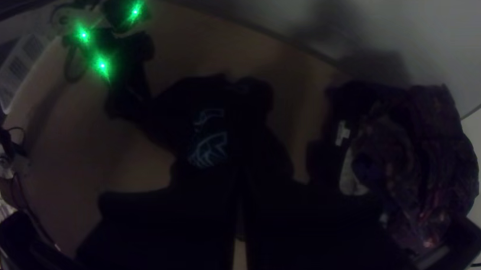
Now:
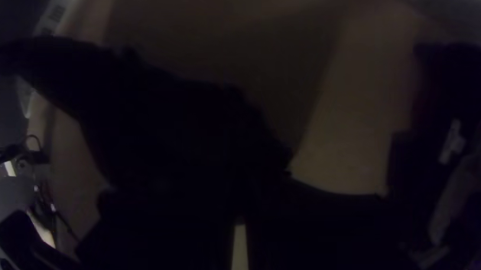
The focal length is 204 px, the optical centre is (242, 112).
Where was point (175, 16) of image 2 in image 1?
[169, 61]
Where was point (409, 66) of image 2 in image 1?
[321, 103]
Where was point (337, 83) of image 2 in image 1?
[270, 112]
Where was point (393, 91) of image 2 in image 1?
[308, 117]
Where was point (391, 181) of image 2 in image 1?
[311, 171]
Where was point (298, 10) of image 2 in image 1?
[250, 68]
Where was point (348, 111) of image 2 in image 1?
[277, 128]
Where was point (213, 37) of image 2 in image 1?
[195, 79]
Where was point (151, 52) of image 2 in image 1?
[150, 82]
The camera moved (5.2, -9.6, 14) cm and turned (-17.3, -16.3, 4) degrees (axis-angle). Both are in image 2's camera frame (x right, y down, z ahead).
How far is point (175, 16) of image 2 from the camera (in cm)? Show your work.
Match in image 1: (169, 61)
Lens distortion: too large to triangulate
Depth by eye ≈ 30.4 cm
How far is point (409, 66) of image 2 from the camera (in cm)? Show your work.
Match in image 1: (321, 103)
Lens distortion: too large to triangulate
Depth by eye ≈ 21.2 cm
